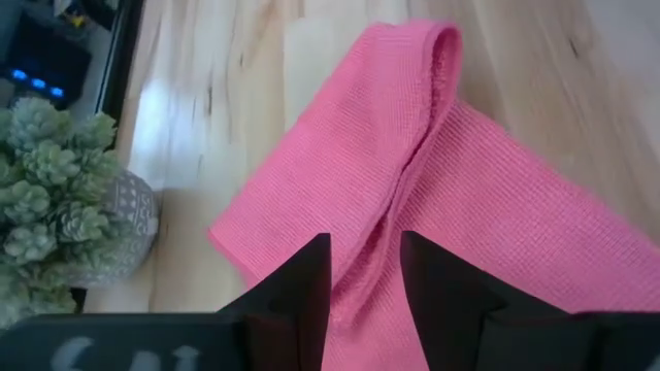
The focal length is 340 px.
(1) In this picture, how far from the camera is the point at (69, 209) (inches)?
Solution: 7.1 in
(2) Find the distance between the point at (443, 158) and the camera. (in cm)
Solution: 15.5 cm
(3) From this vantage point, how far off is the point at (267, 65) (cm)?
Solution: 26.0 cm
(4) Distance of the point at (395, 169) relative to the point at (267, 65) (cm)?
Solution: 16.0 cm
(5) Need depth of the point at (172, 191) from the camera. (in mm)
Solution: 276 mm
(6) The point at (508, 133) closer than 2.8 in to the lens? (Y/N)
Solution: N
